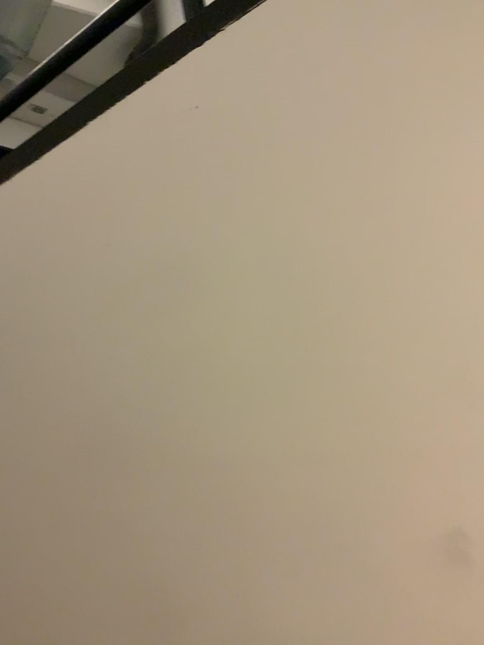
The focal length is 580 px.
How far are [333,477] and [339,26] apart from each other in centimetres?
52

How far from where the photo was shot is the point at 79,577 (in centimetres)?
85

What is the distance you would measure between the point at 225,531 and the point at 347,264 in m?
0.35

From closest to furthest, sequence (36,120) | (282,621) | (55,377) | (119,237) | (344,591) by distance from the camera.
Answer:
(344,591) < (282,621) < (119,237) < (55,377) < (36,120)

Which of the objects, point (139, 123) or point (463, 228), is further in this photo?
point (139, 123)

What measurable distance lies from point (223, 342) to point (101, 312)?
23cm

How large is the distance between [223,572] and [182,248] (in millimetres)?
413

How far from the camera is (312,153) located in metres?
0.67

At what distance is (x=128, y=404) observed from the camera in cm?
81

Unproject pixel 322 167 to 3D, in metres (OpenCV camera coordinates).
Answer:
(0.09, -0.18, 0.66)

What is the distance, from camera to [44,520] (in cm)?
91

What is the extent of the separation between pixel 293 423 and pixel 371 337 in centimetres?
13

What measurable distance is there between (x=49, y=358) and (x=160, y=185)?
34cm

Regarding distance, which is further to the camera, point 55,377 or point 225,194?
point 55,377

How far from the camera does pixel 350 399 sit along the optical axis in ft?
2.03

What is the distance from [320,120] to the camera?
2.20ft

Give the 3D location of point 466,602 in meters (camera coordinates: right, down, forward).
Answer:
(0.21, 0.26, 0.53)

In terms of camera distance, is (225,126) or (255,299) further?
(225,126)

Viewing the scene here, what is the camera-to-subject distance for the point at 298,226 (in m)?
0.67

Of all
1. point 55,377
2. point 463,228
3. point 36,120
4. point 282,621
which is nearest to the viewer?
point 463,228

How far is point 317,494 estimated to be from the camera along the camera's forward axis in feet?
2.07

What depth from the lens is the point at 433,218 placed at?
1.91ft

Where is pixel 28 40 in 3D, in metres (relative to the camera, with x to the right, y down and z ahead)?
(-1.61, -2.13, 4.35)
